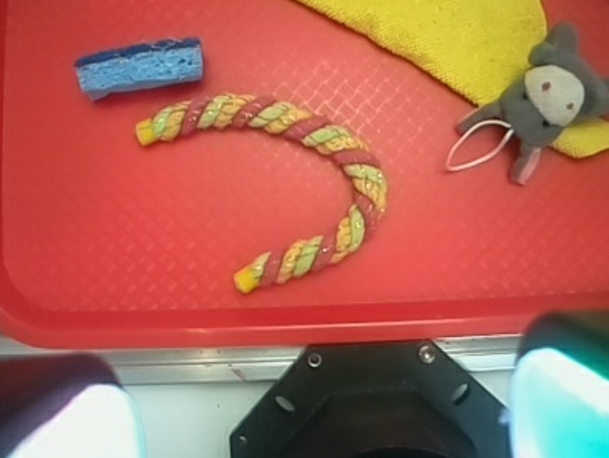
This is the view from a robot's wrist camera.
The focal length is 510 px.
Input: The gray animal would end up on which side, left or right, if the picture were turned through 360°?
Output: right
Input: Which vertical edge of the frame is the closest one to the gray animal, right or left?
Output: right
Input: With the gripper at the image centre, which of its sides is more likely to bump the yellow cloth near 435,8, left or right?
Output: right
